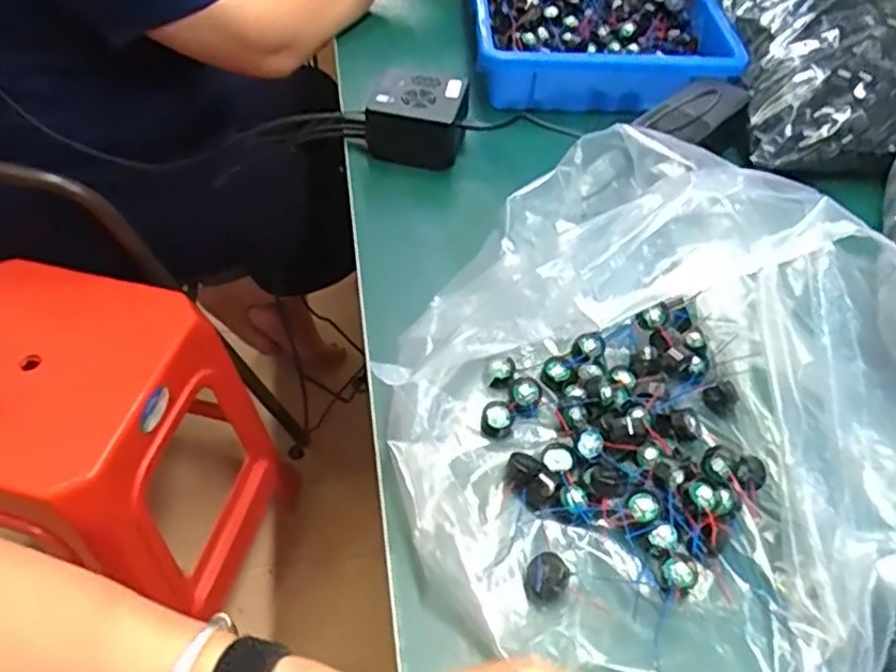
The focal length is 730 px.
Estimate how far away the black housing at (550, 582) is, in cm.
39.4
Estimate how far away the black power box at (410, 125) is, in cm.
66.0
